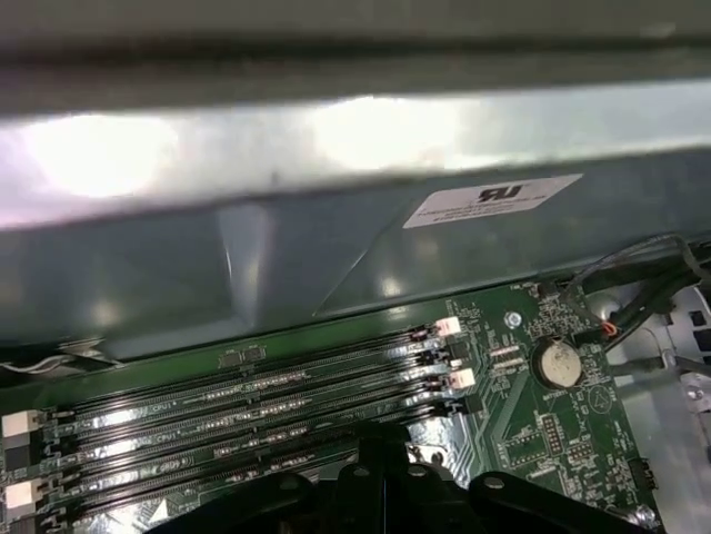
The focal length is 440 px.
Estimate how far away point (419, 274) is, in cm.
13.2
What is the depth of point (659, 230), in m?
0.159
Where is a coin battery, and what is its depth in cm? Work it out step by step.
Pixel: (559, 361)
Endpoints: (556, 336), (556, 388)
Size in pixels = 388 - 336 = 52 px
True size: about 2.3 cm
Distance from the camera = focal length * true size / size in pixels = 440 * 2.3 / 52 = 19.5 cm
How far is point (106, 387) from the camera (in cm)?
15.6
